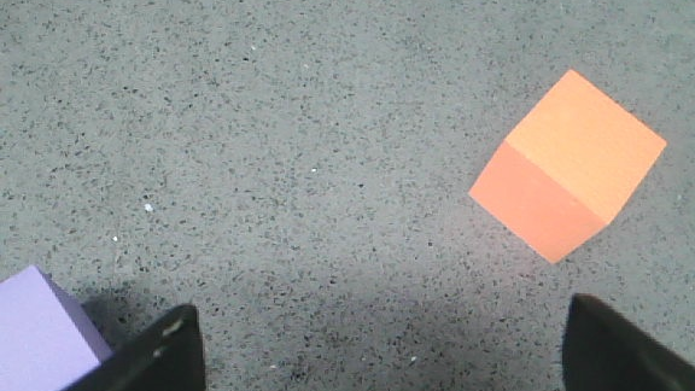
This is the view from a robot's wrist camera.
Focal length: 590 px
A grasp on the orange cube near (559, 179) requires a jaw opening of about 5.9 cm.
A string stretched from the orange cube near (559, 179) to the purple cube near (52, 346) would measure 21.3 cm.
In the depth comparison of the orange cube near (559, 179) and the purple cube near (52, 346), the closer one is the purple cube.
